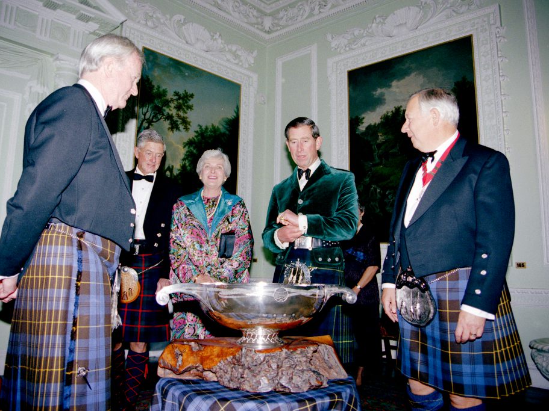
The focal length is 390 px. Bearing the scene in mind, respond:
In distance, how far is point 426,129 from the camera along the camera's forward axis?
174cm

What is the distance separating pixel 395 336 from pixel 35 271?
12.6ft

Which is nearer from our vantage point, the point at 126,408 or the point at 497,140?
the point at 126,408

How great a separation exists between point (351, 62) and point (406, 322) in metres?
4.70

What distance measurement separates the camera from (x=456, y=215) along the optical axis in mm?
1575

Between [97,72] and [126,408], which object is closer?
[97,72]

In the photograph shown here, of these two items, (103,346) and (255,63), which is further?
(255,63)

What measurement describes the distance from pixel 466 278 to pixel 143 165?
2.64 meters

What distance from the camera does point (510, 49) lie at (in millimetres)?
4355

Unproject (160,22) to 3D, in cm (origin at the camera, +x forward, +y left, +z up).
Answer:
(521, 152, 244)

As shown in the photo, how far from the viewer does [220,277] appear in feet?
8.80

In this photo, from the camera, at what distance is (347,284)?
3940 millimetres

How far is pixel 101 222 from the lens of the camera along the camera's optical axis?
144cm

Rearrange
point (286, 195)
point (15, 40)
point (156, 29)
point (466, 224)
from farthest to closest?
point (156, 29), point (15, 40), point (286, 195), point (466, 224)

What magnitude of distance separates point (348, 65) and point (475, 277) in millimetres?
4751

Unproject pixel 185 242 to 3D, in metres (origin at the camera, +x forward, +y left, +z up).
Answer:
(2.78, 0.63, -0.27)

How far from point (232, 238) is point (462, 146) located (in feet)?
5.37

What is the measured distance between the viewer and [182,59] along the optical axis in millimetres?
5413

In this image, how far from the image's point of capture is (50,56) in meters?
3.89

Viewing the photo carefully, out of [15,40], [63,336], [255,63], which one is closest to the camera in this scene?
[63,336]

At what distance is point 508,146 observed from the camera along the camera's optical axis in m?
4.24

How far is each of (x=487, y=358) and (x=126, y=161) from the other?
424 centimetres

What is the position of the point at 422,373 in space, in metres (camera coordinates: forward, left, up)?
(1.58, -0.59, -0.68)
